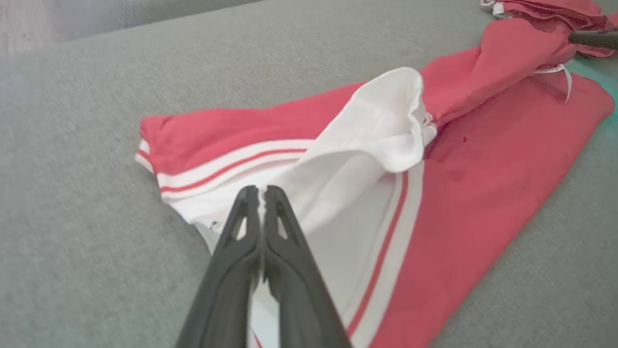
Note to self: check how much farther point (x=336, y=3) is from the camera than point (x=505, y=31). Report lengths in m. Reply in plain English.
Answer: It's 0.056m deeper.
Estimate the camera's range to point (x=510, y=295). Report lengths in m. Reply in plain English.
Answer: The camera is 0.209m from point (x=510, y=295).
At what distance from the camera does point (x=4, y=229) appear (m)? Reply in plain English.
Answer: Looks like 0.155m.
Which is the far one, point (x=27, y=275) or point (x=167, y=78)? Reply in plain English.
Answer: Point (x=167, y=78) is farther.
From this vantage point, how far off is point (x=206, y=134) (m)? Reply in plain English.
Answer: I'd say 0.191m.
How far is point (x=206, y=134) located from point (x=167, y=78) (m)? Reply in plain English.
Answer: I'd say 0.101m.
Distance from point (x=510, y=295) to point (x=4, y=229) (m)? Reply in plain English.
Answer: They're about 0.287m apart.
